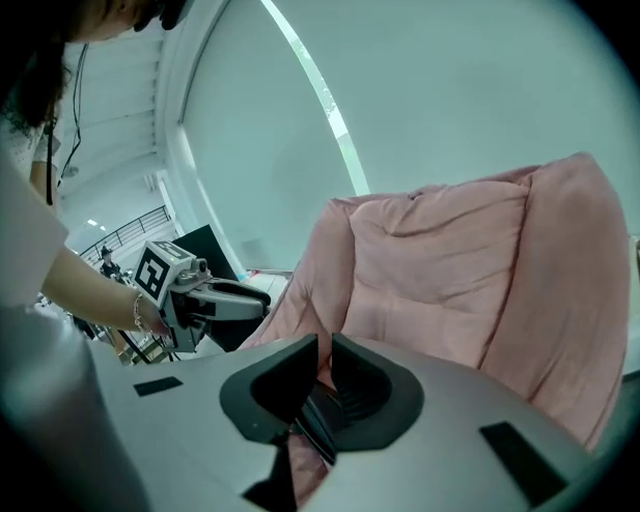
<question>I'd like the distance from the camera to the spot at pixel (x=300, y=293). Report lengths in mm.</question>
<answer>It's roughly 446 millimetres from the lens.</answer>
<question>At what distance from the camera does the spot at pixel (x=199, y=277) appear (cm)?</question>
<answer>It's about 20.4 centimetres away.</answer>
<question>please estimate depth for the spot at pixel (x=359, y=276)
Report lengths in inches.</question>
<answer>Approximately 16.7 inches.</answer>
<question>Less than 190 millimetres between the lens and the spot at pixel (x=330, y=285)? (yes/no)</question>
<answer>no</answer>
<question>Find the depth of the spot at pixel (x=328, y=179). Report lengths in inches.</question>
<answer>24.1 inches.</answer>
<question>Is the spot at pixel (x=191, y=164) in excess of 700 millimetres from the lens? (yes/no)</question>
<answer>yes</answer>
